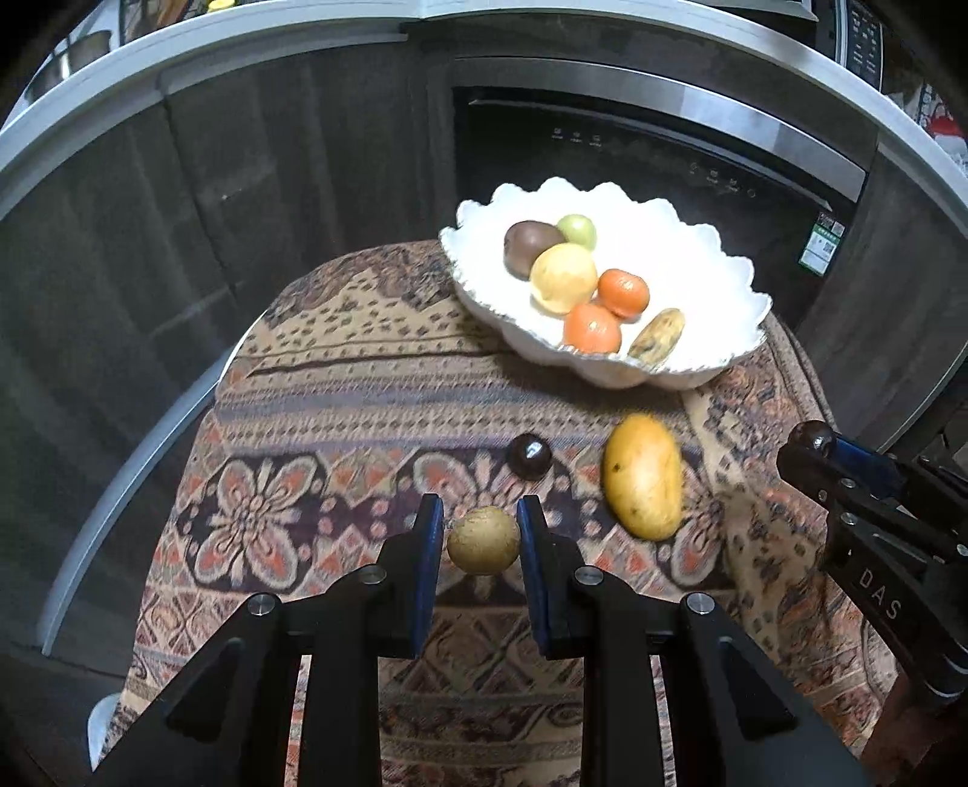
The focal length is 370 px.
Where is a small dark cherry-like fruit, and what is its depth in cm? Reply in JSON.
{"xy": [529, 456], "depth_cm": 21.3}
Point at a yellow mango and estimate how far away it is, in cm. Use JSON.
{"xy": [642, 476], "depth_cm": 19.0}
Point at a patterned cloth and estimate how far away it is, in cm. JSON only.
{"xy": [339, 387], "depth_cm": 26.7}
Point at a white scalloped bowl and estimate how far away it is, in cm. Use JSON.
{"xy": [714, 302], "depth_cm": 28.8}
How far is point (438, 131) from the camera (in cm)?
47.5
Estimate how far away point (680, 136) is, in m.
0.319
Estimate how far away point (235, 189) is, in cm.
28.2
